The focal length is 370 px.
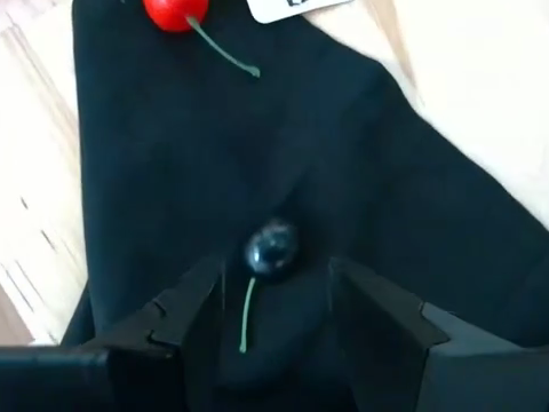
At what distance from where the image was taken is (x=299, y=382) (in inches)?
5.44

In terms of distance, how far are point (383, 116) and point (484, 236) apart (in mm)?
68

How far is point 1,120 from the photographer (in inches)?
5.39

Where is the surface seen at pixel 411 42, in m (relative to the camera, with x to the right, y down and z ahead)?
(0.059, -0.071, 0.165)

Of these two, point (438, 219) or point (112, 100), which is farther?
point (438, 219)

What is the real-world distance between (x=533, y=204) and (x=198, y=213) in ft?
0.503

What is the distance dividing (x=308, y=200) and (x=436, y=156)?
63 mm

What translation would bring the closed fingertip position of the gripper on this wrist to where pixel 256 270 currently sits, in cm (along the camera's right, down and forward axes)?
(-0.9, 0.3, 2.5)

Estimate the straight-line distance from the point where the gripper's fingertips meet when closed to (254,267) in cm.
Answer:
2.7

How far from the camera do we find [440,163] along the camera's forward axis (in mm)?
162

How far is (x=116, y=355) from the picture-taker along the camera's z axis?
0.035m

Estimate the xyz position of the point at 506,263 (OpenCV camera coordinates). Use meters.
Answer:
(0.100, 0.025, 0.166)

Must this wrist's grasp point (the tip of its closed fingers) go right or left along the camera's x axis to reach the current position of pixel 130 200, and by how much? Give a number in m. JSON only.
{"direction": "left", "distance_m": 0.055}

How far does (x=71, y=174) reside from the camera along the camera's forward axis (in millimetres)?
139

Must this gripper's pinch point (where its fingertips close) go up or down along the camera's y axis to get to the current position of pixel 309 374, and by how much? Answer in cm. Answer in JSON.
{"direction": "down", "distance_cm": 4.3}

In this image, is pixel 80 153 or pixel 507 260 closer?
pixel 80 153

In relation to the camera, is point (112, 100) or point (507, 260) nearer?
point (112, 100)

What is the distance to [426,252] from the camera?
6.15 inches

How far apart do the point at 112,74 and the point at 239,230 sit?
7.6cm

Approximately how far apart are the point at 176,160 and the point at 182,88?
0.094ft

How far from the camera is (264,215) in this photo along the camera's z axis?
13.8cm

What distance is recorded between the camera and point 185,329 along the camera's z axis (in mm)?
62

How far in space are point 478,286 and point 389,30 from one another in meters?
0.116

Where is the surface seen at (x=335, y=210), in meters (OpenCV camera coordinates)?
(0.023, 0.002, 0.144)

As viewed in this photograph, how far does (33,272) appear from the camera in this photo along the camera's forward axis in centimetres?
13.8
